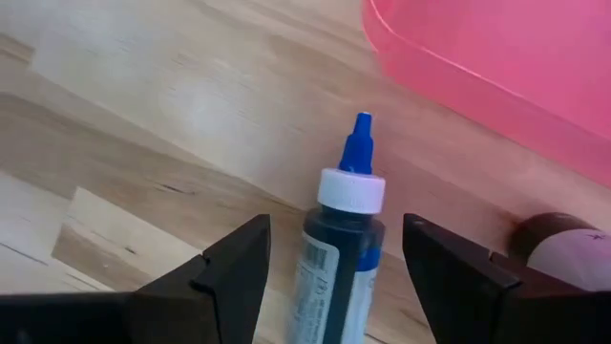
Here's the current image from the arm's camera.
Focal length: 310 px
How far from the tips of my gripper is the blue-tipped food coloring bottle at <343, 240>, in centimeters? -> 1.5 cm
